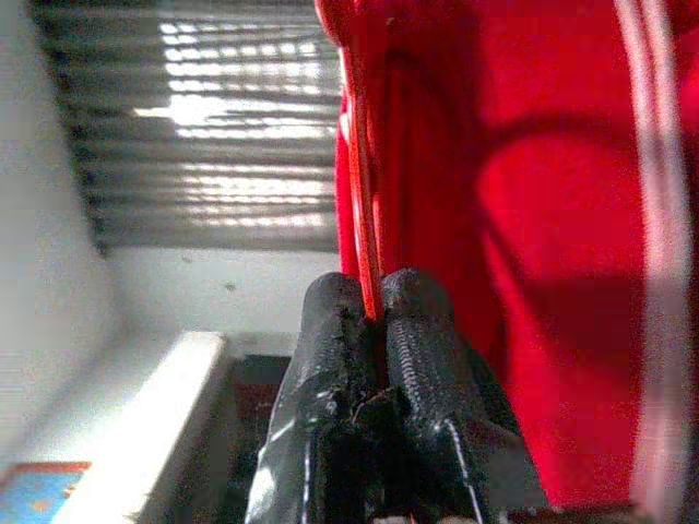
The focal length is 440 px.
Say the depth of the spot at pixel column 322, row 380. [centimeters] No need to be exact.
approx. 6 centimeters
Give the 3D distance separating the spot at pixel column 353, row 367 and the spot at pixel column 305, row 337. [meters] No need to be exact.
approx. 0.01 meters
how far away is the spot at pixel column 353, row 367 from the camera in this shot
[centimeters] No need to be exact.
approx. 7 centimeters
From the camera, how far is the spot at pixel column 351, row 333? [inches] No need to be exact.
approx. 3 inches
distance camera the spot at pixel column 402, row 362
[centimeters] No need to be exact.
approx. 7 centimeters
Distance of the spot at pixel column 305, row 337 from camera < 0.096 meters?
yes
